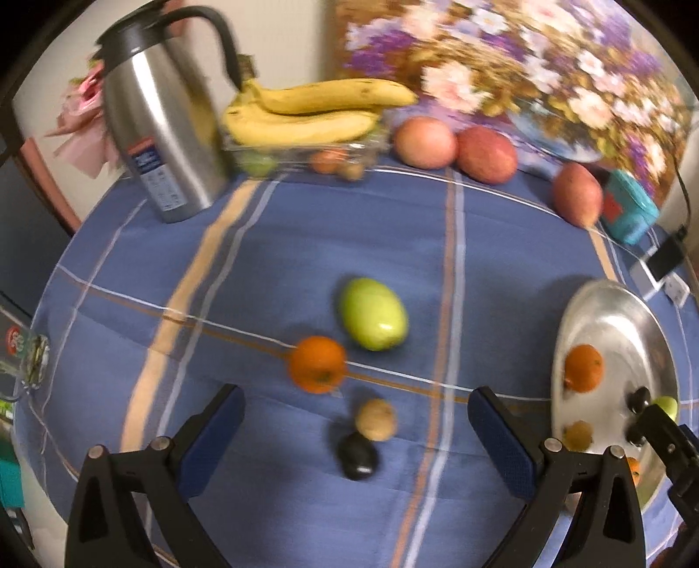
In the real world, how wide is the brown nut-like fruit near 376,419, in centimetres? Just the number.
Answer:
2.4
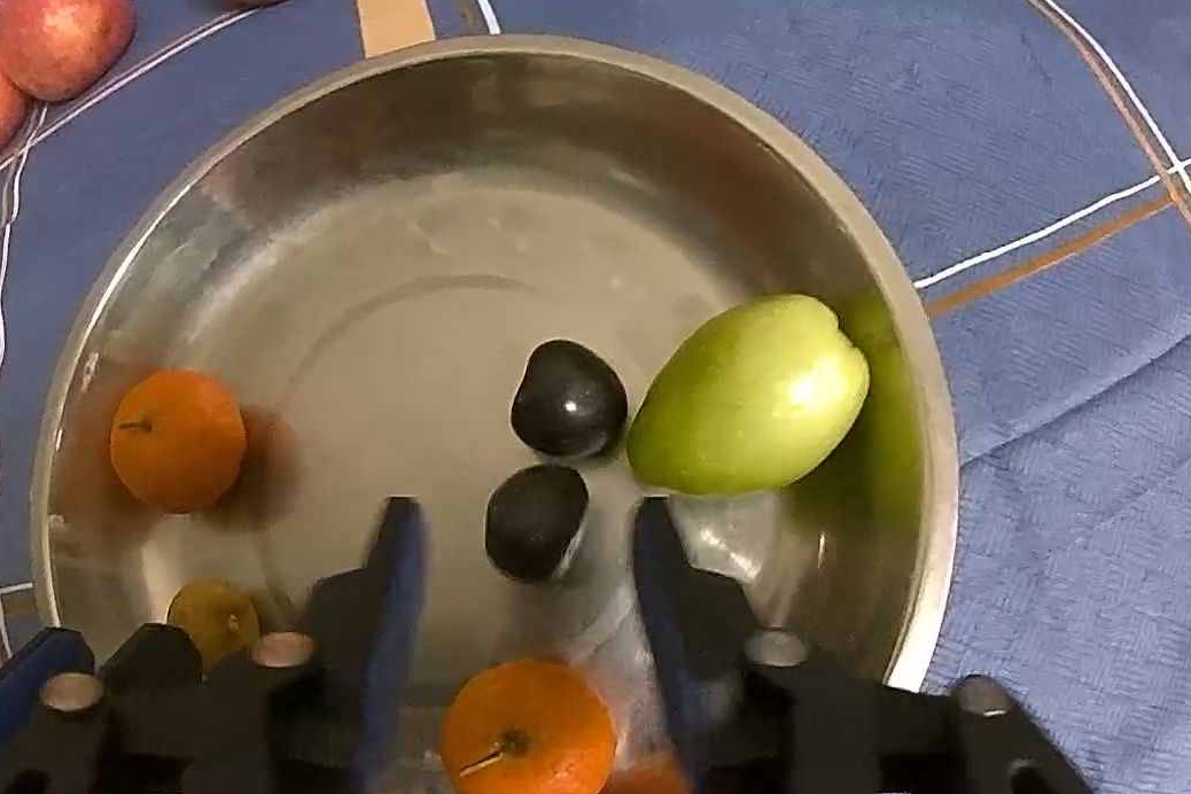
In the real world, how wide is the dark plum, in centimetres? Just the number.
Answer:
2.0
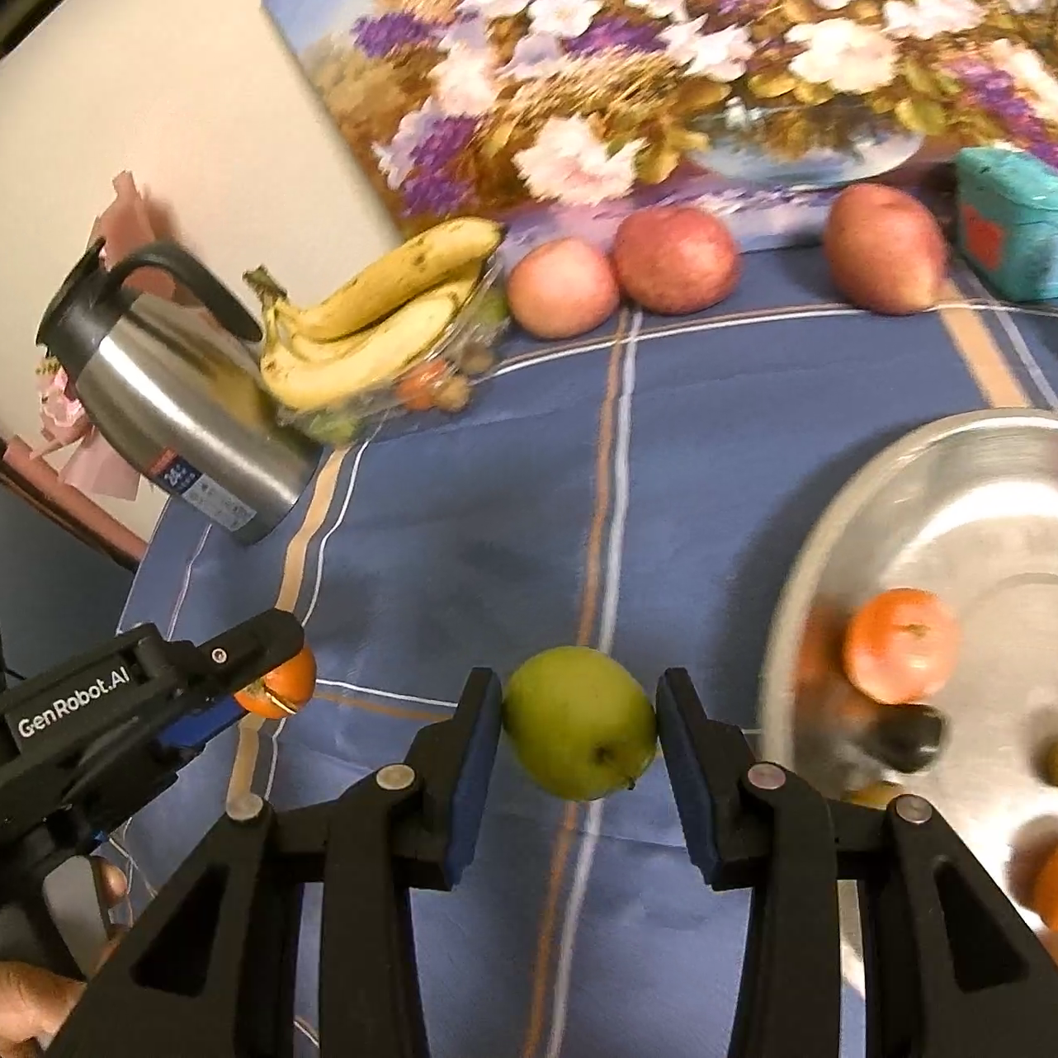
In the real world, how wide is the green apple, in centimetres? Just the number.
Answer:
3.4
